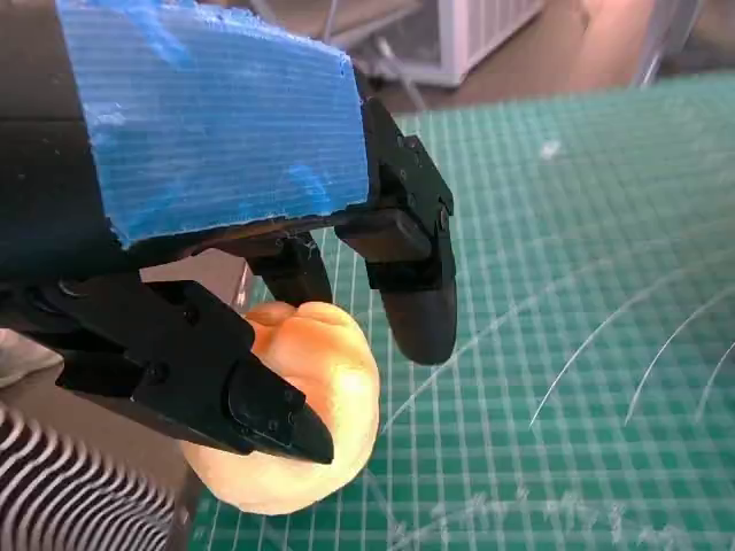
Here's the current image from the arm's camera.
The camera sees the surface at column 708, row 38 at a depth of 82.6 cm.
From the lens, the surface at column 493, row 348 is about 20.0 cm away.
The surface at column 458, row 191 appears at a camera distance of 26.9 cm.
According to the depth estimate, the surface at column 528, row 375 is 18.9 cm from the camera.
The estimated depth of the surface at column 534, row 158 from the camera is 27.6 cm.
